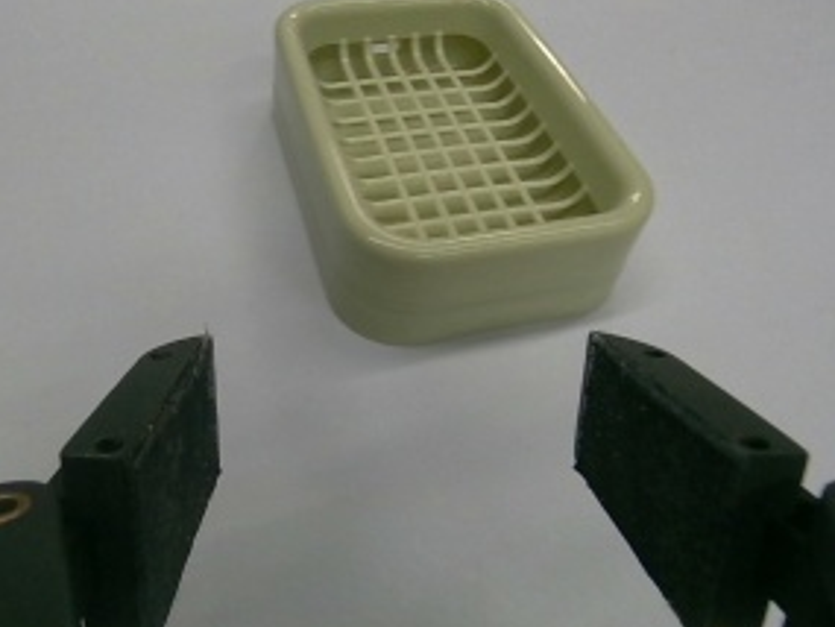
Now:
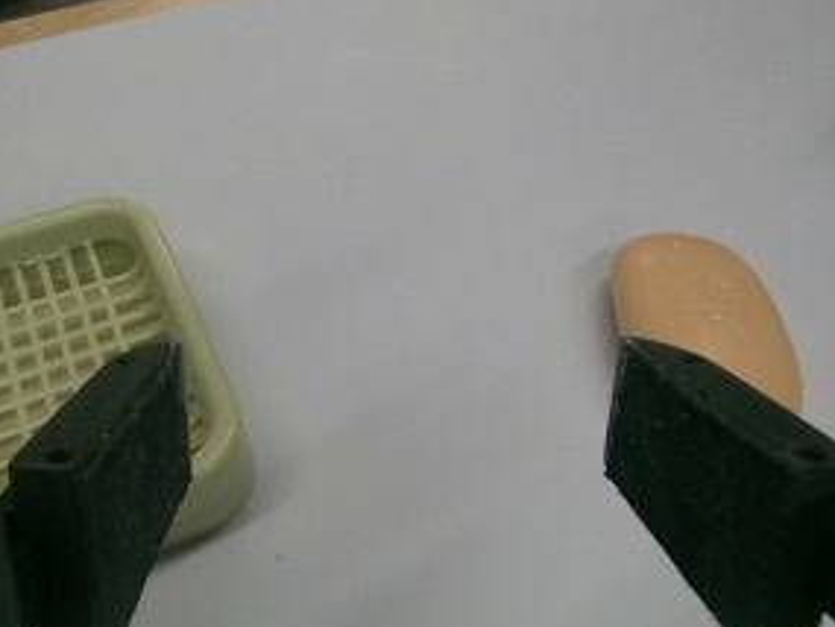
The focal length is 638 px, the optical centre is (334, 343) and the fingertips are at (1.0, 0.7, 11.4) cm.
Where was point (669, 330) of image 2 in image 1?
out of view
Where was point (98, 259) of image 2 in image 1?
[444, 52]
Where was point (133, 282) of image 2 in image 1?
[485, 77]
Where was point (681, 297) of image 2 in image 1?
out of view
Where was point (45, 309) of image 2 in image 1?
[402, 89]
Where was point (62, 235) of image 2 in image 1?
[418, 20]
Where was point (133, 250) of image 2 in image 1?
[485, 47]
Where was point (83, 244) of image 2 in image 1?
[434, 34]
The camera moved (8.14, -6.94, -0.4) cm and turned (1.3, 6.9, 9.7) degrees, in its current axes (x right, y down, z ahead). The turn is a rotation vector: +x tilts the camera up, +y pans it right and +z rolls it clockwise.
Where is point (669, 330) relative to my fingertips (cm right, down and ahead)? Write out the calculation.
Same point in image 1: out of view, so can't triangulate
Depth ≈ 21.4 cm
Right of the camera = (x - centre x) × depth / focal length = (669 - 334) × 21.4 / 638 = 11.2 cm
Down from the camera = (y - centre y) × depth / focal length = (330 - 343) × 21.4 / 638 = -0.4 cm
Offset = (right, down, depth) - fingertips = (11.2, -0.4, 21.4) - (1.0, 0.7, 11.4) = (10.2, -1.1, 10.0) cm
Would closing now pinch that exact spot? no
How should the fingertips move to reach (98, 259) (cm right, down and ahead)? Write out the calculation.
Same point in image 1: (444, 52)
Lens distortion: small
Corrected for the turn = (444, 52) rotated by (-1.3, -6.9, -9.7) degrees = (318, 64)
Disparity in x = 318 - 98 = 220 px
Pixels from centre = 318 - 334 = -16 px
Depth = (focal length × move right - pixels from centre × move ahead) / disparity = (638 × 8.14 - (-16) × (-0.4)) / 220 = (5193.32 - 6.4) / 220 = 5186.92 / 220 = 23.6 cm
Right of the camera = (x - centre x) × depth / focal length = (98 - 334) × 23.6 / 638 = -8.7 cm
Down from the camera = (y - centre y) × depth / focal length = (259 - 343) × 23.6 / 638 = -3.1 cm
Offset = (right, down, depth) - fingertips = (-8.7, -3.1, 23.6) - (1.0, 0.7, 11.4) = (-9.7, -3.8, 12.2) cm
Would closing now pinch that exact spot? no
